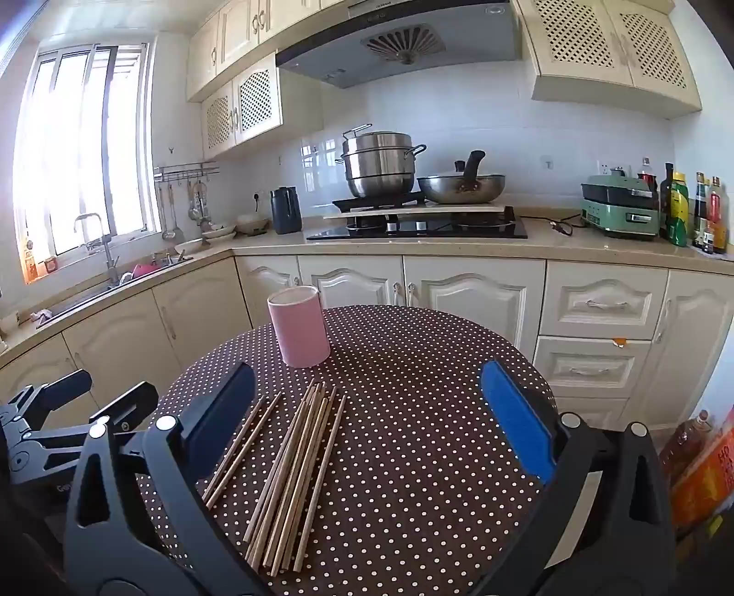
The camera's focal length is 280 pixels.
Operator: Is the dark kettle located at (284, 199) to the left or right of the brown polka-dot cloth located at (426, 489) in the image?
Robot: left
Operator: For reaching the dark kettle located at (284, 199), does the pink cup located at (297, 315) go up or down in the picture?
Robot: up
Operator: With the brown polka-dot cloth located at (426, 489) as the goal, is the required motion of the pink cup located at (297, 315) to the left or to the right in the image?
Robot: right
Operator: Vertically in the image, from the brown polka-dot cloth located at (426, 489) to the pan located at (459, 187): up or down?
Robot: up
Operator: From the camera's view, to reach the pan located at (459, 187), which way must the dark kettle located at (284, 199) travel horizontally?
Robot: right
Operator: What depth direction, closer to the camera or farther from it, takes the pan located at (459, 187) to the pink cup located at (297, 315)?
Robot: closer
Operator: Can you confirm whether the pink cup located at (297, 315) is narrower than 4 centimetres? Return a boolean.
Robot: false
